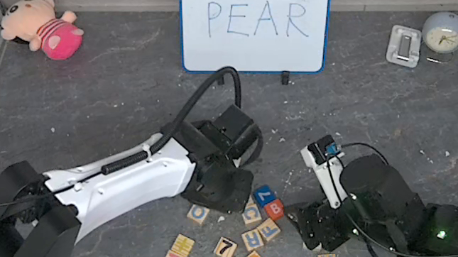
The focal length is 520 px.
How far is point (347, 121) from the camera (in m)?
1.040
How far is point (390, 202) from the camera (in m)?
0.594
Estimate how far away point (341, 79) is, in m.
1.108
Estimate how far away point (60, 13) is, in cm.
115.3
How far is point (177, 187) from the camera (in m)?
0.610
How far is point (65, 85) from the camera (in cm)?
109.5
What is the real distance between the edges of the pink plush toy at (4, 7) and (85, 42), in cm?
19.1
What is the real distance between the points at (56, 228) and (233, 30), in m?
0.660
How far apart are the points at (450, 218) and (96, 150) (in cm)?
64.8
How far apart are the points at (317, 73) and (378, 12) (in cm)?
26.9
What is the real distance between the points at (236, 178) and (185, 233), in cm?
17.0
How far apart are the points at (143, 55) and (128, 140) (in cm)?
21.4
